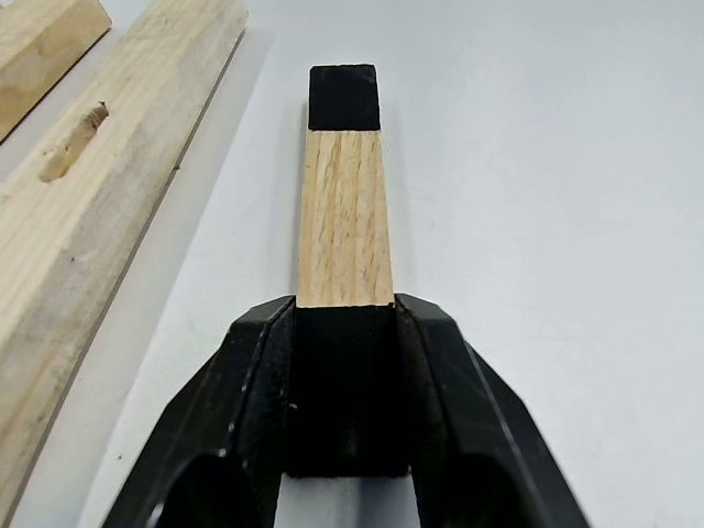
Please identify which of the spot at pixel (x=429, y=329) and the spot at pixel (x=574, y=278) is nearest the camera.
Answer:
The spot at pixel (x=429, y=329), it seems.
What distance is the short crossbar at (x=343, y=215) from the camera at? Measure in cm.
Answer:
That's 10.4 cm.
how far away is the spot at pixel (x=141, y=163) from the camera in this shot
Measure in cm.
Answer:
11.6 cm, roughly.
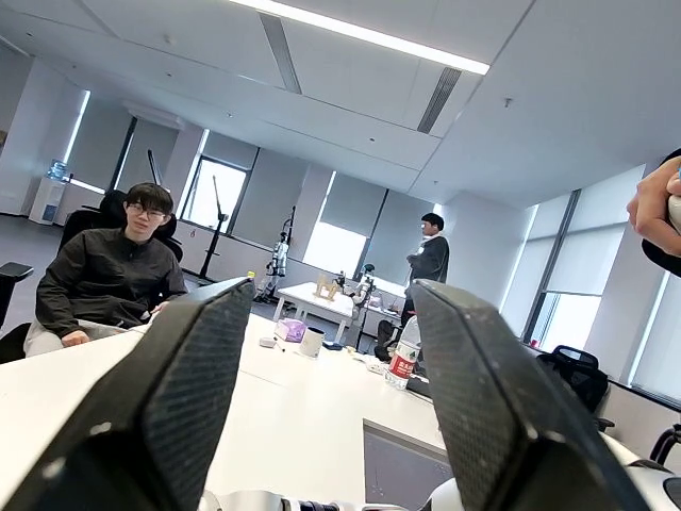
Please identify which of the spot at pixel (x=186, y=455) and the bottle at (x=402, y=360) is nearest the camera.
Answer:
The spot at pixel (x=186, y=455), it seems.
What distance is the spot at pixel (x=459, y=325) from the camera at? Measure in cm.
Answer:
That's 6.9 cm.
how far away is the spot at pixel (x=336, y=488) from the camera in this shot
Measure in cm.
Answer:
55.3 cm, roughly.
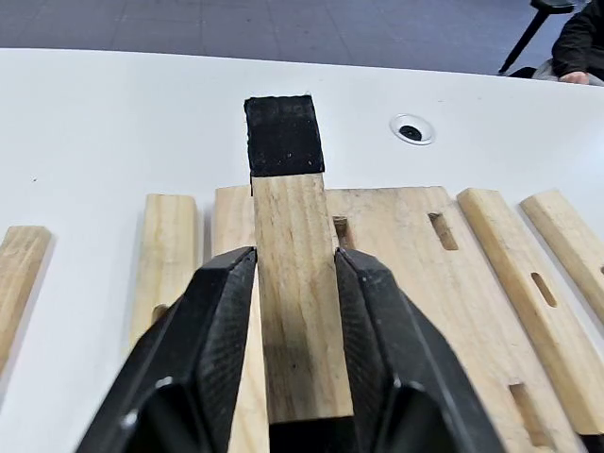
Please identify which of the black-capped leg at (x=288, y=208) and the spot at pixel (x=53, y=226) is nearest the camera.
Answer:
The black-capped leg at (x=288, y=208), it seems.
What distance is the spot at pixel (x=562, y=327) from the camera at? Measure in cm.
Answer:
That's 21.8 cm.
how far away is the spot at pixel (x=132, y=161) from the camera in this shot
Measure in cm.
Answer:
26.4 cm, roughly.
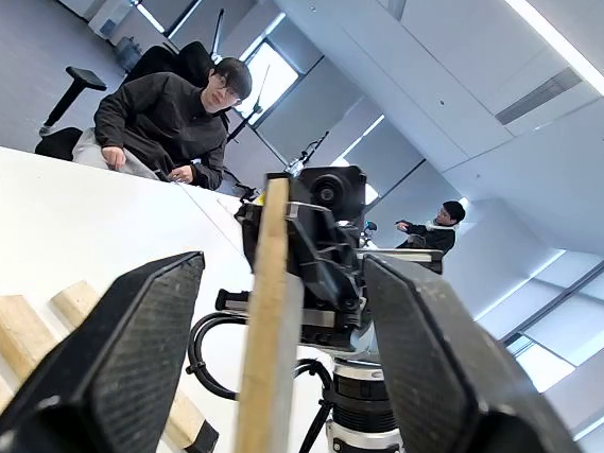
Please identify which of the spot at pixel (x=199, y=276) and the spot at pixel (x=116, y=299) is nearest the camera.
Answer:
The spot at pixel (x=116, y=299), it seems.
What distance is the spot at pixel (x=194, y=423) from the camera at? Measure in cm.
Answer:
That's 34.0 cm.
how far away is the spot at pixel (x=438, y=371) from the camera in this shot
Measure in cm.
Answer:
5.6 cm, roughly.
